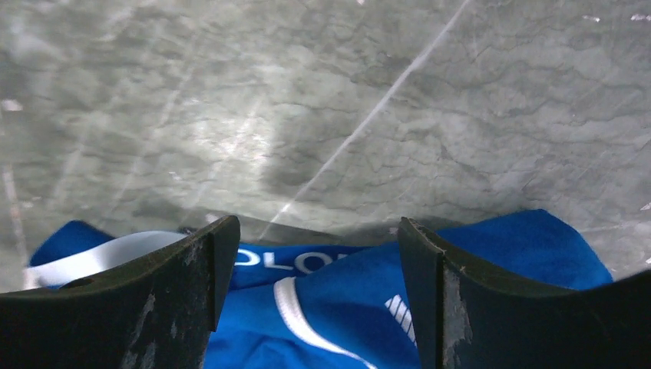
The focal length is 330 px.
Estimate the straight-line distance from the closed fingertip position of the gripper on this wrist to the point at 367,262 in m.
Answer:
0.034

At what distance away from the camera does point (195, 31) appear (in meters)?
0.140

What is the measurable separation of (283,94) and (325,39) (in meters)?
0.030

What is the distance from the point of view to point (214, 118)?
0.514 feet

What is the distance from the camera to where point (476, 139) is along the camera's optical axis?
0.485 ft

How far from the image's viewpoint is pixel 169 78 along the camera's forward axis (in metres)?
0.151

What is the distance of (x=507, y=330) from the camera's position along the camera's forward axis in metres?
0.060

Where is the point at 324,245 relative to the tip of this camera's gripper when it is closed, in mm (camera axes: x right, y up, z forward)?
(2, -15, 32)

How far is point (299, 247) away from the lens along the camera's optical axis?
180mm

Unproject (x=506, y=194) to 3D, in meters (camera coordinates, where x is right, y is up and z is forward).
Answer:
(0.083, -0.006, 0.158)

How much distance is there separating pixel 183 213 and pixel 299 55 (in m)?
0.106

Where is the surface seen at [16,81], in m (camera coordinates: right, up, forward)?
(-0.152, 0.049, 0.159)

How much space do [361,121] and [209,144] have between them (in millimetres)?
75

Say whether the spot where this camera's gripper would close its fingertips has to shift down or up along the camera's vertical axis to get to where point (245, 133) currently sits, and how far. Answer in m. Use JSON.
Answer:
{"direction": "up", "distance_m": 0.042}

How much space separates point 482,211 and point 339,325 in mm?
88

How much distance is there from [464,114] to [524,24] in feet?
0.129

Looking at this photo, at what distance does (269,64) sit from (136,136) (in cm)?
7.9

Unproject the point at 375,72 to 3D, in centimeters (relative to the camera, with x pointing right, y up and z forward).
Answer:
(1.8, 4.6, 14.0)

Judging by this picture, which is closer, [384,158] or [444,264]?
[444,264]

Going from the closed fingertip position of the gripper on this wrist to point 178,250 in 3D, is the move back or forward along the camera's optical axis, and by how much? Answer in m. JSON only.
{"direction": "back", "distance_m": 0.046}

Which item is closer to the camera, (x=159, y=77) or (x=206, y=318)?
(x=206, y=318)

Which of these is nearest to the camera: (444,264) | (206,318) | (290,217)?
(444,264)

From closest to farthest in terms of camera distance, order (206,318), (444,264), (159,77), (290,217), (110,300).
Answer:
(110,300), (444,264), (206,318), (159,77), (290,217)

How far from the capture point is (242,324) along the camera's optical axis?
17.1cm

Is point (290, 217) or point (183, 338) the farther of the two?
point (290, 217)

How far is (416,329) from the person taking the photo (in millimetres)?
118

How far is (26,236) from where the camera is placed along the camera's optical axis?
0.203 m
